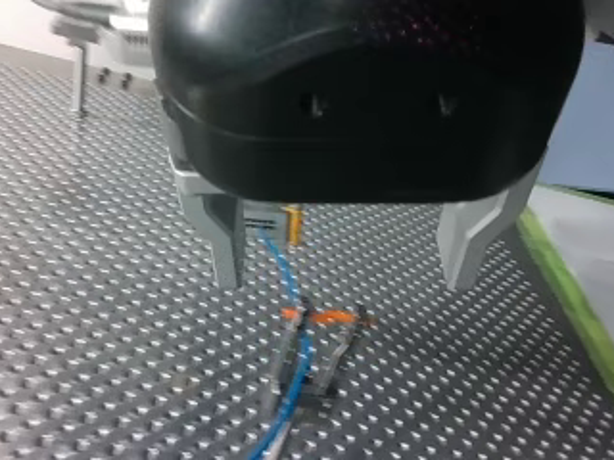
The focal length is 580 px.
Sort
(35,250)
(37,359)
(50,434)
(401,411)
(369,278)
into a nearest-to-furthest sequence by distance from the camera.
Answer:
(50,434)
(37,359)
(401,411)
(35,250)
(369,278)

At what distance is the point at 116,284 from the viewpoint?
0.458m

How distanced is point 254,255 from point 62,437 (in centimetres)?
24.4

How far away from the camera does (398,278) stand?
1.901ft

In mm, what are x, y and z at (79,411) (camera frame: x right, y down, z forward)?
(-140, 111, 354)

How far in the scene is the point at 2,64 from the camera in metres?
0.731

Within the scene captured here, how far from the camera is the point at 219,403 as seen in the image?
389 mm

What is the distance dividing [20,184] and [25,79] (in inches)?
9.72

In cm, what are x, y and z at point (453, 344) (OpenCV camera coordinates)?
(13.0, 10.1, 51.5)

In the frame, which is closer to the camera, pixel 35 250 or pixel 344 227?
pixel 35 250

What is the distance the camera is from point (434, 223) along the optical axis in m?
0.704

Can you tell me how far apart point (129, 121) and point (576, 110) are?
2.669 ft

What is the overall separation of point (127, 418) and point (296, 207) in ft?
0.587

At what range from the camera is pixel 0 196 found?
20.10 inches

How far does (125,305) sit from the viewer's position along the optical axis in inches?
17.34

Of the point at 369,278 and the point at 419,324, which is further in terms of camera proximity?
the point at 369,278

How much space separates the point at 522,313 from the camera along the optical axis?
58.9cm
